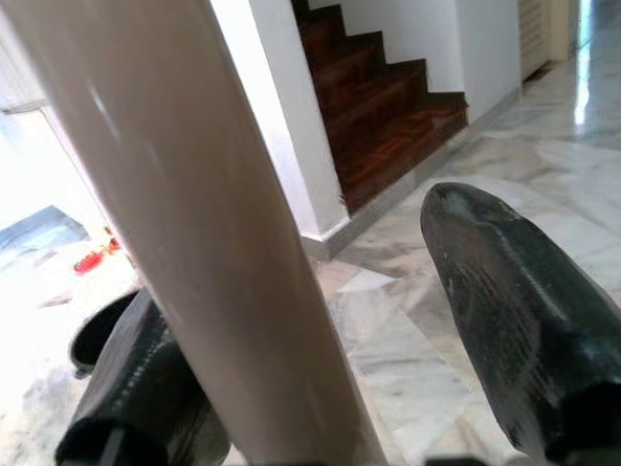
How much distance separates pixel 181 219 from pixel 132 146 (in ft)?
0.039

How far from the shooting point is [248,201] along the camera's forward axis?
0.063 meters

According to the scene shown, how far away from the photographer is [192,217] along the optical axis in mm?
60

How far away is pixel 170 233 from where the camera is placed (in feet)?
0.198

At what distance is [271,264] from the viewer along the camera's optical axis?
6.5cm

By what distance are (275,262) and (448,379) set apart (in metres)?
1.026

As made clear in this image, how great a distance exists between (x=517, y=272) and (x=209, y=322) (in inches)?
1.85

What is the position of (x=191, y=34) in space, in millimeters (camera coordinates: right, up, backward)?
(-16, 27, -57)

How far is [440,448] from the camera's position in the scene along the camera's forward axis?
0.868 meters

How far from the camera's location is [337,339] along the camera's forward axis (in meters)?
0.077

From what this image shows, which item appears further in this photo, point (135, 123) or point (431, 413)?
point (431, 413)

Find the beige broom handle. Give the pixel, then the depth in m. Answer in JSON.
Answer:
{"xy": [177, 241], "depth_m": 0.061}

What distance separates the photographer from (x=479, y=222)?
0.075 m

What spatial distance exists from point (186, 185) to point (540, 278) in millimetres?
52

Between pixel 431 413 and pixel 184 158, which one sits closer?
pixel 184 158

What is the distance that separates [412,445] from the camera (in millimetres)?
888

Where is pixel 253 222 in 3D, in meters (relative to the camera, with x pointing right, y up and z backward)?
(-0.009, 0.001, -0.063)
